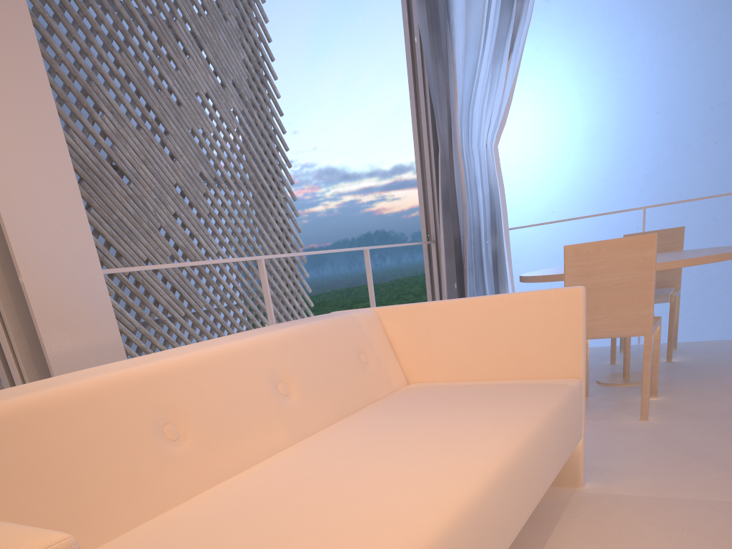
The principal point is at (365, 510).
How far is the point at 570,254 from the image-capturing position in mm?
1339

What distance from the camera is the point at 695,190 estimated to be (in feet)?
22.5

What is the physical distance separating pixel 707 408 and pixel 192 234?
3157 mm

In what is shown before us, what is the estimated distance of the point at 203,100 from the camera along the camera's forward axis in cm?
357

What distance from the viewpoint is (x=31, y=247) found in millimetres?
919

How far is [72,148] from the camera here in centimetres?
277

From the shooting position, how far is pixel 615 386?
175 cm

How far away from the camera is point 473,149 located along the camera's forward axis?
224 centimetres

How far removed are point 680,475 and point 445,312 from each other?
1.71 ft

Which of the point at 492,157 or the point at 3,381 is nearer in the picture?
the point at 3,381

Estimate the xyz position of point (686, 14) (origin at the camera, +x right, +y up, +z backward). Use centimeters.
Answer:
(344, 533, -631)

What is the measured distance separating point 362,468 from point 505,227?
6.59ft

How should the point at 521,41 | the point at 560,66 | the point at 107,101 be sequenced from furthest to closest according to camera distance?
the point at 560,66 > the point at 107,101 > the point at 521,41

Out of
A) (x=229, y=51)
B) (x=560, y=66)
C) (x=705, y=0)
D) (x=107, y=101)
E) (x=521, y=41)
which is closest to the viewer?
(x=521, y=41)

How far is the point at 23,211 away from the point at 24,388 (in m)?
0.46

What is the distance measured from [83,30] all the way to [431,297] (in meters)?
2.14

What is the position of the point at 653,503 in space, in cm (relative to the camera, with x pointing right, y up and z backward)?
(48, 1, -98)

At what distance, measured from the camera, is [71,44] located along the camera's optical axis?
8.93ft

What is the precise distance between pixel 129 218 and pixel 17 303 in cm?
249

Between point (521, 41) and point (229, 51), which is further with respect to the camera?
point (229, 51)

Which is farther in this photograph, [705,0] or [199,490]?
[705,0]

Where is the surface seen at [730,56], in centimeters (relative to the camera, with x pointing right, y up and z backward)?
(388, 485, -627)

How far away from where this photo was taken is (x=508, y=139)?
7.57 metres
